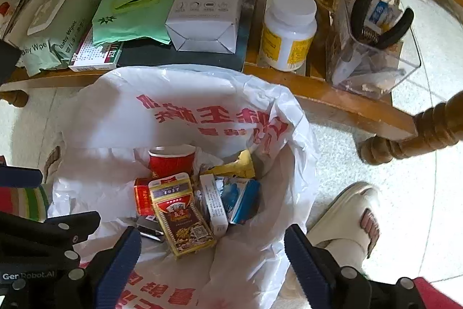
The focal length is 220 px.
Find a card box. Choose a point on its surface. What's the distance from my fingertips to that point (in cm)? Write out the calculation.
Where the fingertips would meet: at (216, 233), depth ≈ 12.9 cm
Card box: at (184, 220), depth ≈ 30.3 cm
Forward = object depth - fingertip depth = 30.3 - 12.9 = 17.4 cm
Right of the fingertips ≈ -4.4 cm
Down from the fingertips ≈ 3.1 cm
Straight-line distance = √(forward² + right² + down²) = √(17.4² + (-4.4)² + 3.1²) = 18.2 cm
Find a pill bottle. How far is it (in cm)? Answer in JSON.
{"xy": [287, 32], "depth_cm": 15.8}
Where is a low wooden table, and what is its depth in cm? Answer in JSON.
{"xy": [324, 98], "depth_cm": 21.7}
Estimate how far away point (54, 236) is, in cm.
9.1
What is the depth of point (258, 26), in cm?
22.4
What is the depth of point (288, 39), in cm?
16.5
